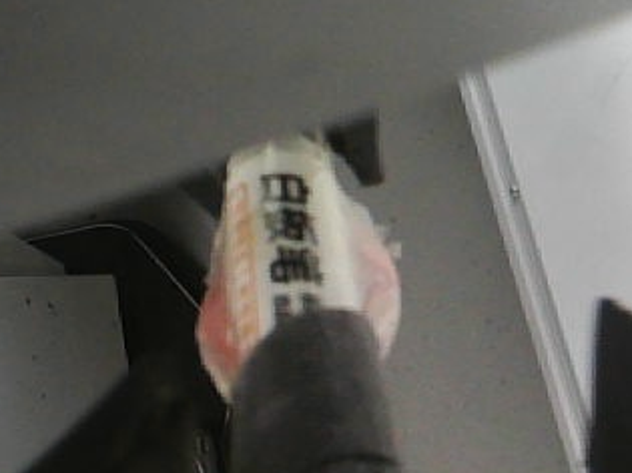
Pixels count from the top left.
Question: Is it the case that the spot at (147, 11) lies farther from the camera than the spot at (89, 231)?
Options: No | Yes
Answer: No

Question: Is it the case that the spot at (352, 281) lies farther from the camera than the spot at (123, 321)?
Options: Yes | No
Answer: No

Question: Is it the case that the spot at (39, 393) lies farther from the camera than the spot at (378, 311)?
Options: Yes | No
Answer: Yes

Question: What's the camera's distance to the spot at (47, 457)? Roughly is fine.
Answer: 4 in

Question: Any idea how far the spot at (123, 321) is from the spot at (89, 231)? Roughly is fine.
Answer: 5 in

